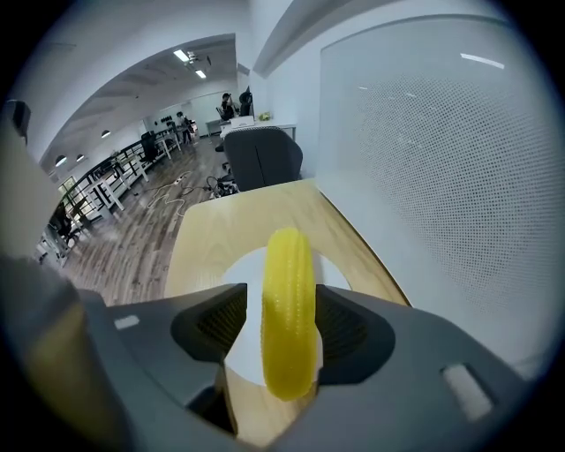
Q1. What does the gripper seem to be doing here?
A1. It seems to be picking up or placing a yellow item over a round white plate.

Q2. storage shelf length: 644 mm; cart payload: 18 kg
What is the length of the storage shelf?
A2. 644 mm

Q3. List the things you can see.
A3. A dark gripper, a yellow corn-like object, a round white plate, a light wooden table, a dark chair, a white partition, desks and people in the background.

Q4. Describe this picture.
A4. A fisheye view shows a dark gripper around a yellow corn-like object above a white plate on a wooden table, with an open office behind.

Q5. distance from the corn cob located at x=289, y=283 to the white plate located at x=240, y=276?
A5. About 71 mm.

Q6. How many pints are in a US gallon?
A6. 8 pints

